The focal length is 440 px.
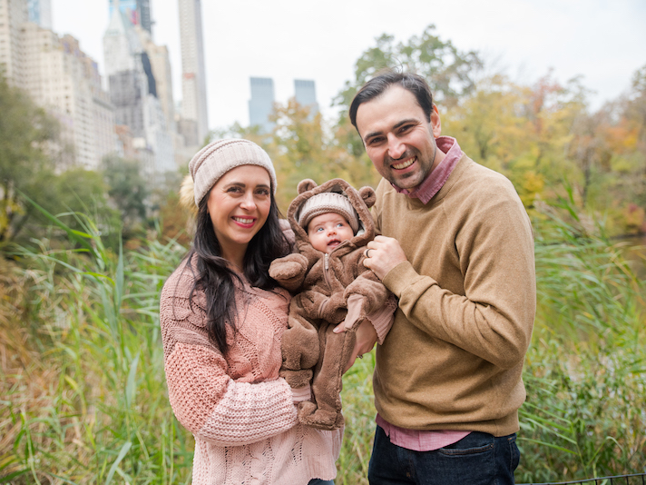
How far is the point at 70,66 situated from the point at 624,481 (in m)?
44.9

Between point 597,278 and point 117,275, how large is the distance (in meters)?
2.93

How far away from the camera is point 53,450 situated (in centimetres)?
288

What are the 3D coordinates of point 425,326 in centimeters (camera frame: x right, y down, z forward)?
(31, 25, 131)

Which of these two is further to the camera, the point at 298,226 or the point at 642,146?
the point at 642,146

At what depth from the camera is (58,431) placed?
97.5 inches

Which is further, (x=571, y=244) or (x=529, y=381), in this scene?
(x=571, y=244)

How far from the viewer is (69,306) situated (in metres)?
3.36

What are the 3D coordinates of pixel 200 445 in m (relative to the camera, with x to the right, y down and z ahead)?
(-0.39, 0.65, 1.38)

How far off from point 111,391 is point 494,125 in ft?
54.4

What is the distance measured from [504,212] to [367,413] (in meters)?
1.77

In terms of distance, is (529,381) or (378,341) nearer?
(378,341)

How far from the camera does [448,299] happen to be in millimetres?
1275

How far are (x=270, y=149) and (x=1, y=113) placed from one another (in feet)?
31.7

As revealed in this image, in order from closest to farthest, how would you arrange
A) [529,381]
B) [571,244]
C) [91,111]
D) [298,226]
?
[298,226] < [529,381] < [571,244] < [91,111]

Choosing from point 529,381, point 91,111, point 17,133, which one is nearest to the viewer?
point 529,381

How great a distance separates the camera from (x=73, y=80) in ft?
123

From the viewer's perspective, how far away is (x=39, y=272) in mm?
3877

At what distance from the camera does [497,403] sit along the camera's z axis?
4.36ft

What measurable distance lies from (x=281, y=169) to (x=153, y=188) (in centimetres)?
1639

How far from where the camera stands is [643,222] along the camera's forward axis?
19.9m

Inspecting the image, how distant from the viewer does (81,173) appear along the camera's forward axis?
2027cm

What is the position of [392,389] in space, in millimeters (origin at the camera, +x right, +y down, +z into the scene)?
(230, 488, 1460)
